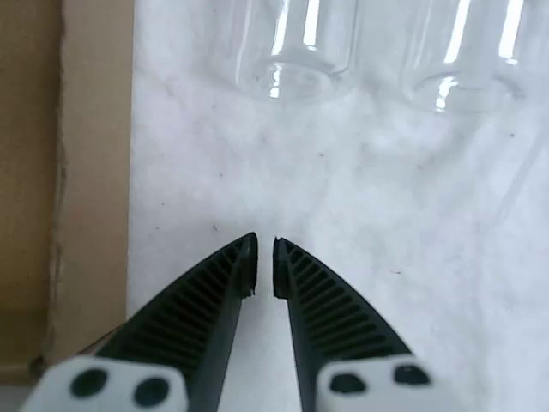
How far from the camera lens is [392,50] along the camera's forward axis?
0.543ft

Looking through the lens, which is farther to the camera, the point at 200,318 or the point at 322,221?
the point at 322,221

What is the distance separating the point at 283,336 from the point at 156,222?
0.073m

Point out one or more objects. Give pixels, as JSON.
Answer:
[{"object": "box wall", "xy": [51, 171]}]

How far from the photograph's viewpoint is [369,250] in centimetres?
17.1

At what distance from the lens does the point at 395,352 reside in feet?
0.288

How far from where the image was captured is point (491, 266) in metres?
0.173

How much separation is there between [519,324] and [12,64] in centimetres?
23.8

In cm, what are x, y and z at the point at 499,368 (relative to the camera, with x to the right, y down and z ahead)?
(9.5, 7.1, 17.0)

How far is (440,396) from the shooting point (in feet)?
0.244

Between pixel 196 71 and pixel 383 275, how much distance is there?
0.120 m

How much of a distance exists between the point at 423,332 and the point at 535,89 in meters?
0.116

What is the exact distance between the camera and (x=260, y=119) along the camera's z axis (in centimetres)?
16.5

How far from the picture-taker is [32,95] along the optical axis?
5.97 inches

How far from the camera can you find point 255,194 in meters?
0.167

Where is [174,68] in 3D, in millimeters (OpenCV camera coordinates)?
(-46, -59, 167)

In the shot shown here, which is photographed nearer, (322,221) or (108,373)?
(108,373)

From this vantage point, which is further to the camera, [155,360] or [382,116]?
[382,116]
